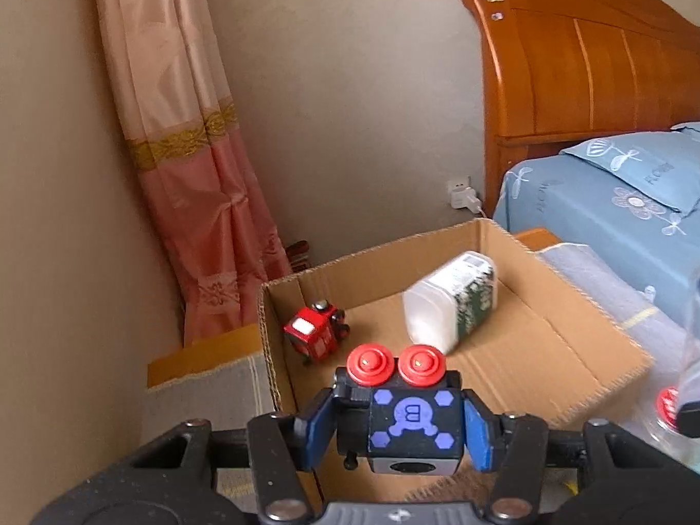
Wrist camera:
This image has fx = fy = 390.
### Relative to where the small black toy block at (414, 432) is, is the green label farther from the lens or closer to it?
A: farther
B: closer
A

### Look at the green label: is the red toy car to its left or its right in the photo?
A: right
B: left
B

### Toward which side of the frame must the small black toy block at (414, 432) be moved to get to the wooden headboard at (583, 64)? Select left or right.
A: right
B: left
A

### Would a person carrying the open cardboard box at (583, 352) over to the red toy car have to move it toward the right or the left side of the photo?
A: left
B: right
A

### In the wrist camera image, which vertical direction is the red toy car from the small black toy block at (414, 432)? Select down or up.
A: up
B: down
A

### Estimate the width of the red toy car: is it above 110 millimetres?
A: Yes
B: No
B

